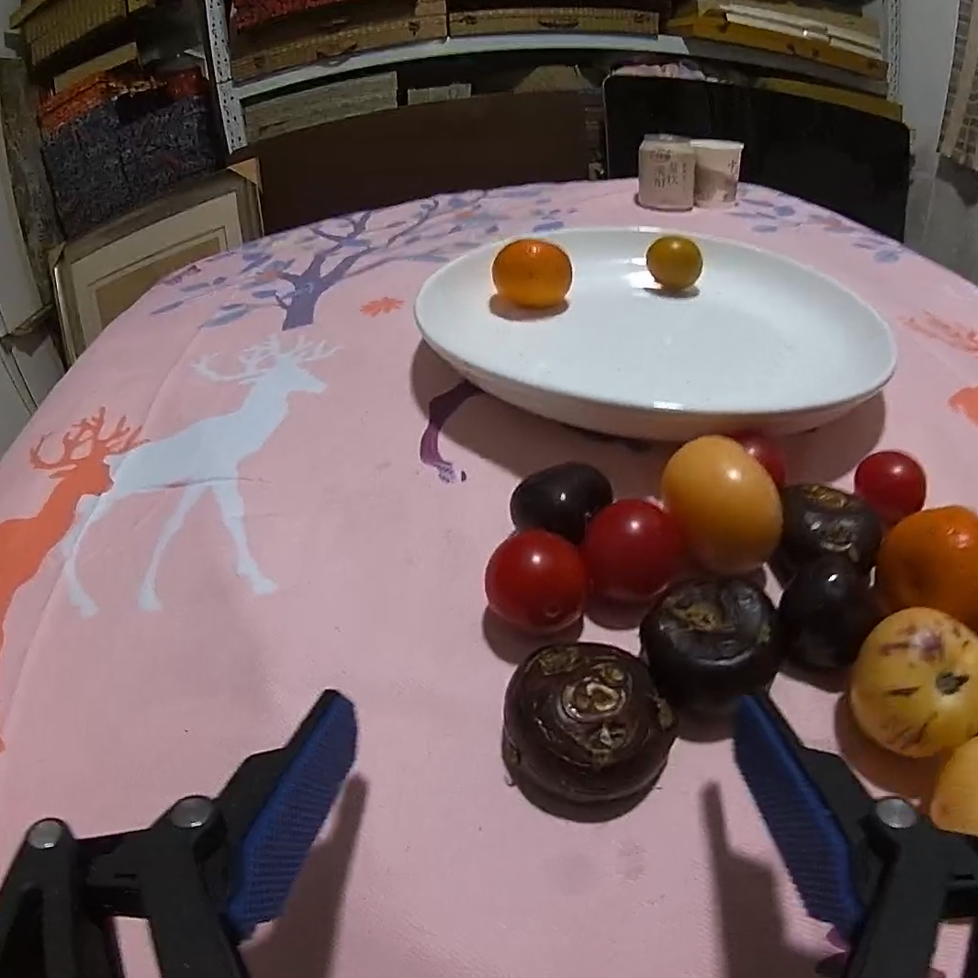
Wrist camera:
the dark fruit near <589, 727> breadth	41 mm
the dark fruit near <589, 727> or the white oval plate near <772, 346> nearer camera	the dark fruit
